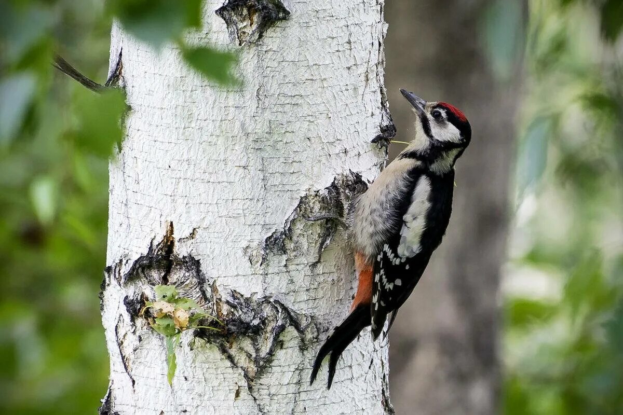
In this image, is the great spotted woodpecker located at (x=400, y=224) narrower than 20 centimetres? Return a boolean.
true
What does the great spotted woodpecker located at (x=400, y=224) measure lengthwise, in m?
0.220 metres
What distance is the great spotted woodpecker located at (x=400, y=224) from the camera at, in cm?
75.0 centimetres
